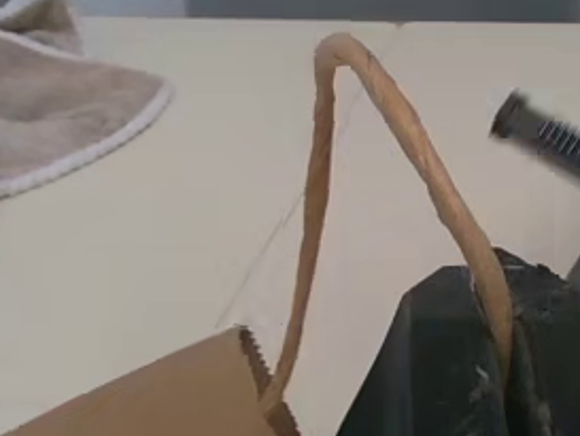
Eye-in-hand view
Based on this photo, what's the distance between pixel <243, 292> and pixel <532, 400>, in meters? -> I get 0.379m.
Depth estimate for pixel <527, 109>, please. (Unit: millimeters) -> Maybe 221mm.
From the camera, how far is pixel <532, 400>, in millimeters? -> Around 62mm.
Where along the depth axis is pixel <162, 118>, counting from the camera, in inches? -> Its depth is about 24.5in.
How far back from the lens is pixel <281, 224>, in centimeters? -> 48.4cm from the camera.
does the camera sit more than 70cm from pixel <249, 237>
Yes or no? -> no
